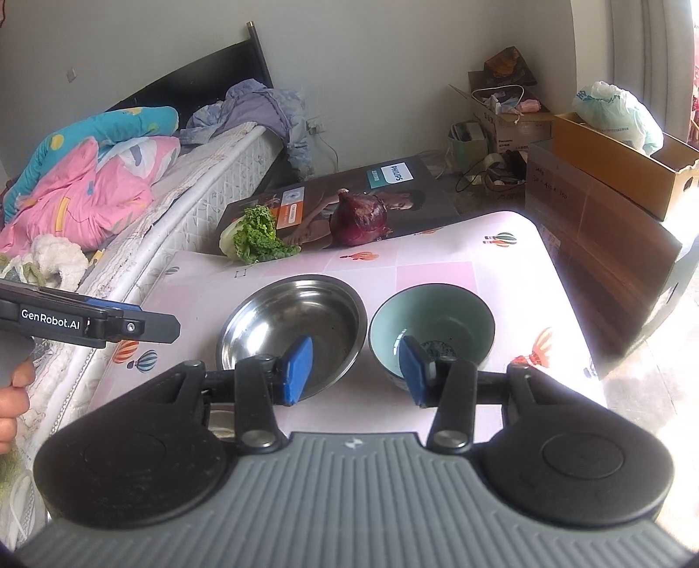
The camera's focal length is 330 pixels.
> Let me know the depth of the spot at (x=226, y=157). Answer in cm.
The depth is 103.7 cm.
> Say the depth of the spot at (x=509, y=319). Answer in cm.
About 33.2 cm from the camera.
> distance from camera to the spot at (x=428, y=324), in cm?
33.2 cm or so.
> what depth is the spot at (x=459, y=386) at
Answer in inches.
Roughly 3.0 in.
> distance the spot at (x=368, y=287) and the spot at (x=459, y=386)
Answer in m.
They're about 0.344 m apart.
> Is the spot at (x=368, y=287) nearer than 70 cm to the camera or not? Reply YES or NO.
YES
